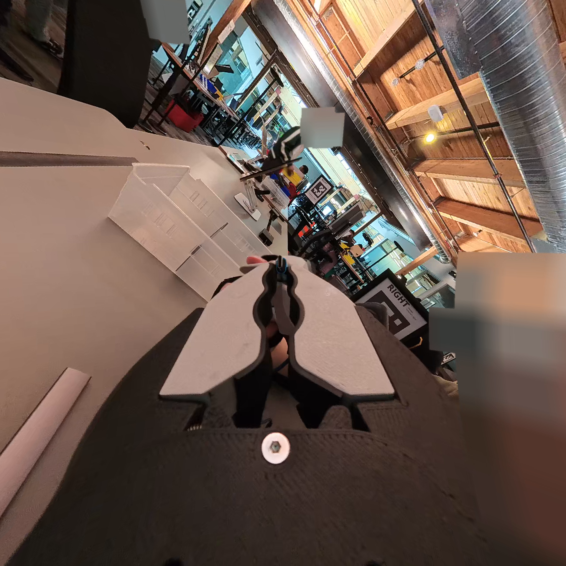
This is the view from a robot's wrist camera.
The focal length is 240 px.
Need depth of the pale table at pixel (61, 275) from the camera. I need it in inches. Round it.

11 in

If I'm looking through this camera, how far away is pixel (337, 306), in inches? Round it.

4 in

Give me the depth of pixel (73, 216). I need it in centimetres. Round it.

33 cm

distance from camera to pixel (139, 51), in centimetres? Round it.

84 cm

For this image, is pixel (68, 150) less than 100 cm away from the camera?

yep

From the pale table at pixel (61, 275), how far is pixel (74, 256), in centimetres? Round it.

4 cm

